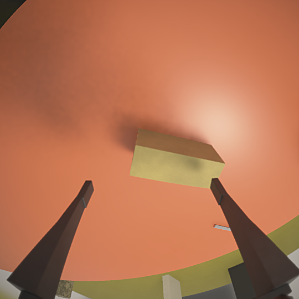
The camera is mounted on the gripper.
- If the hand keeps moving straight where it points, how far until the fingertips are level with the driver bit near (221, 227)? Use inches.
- about 2.6 in
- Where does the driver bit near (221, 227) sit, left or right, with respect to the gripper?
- right
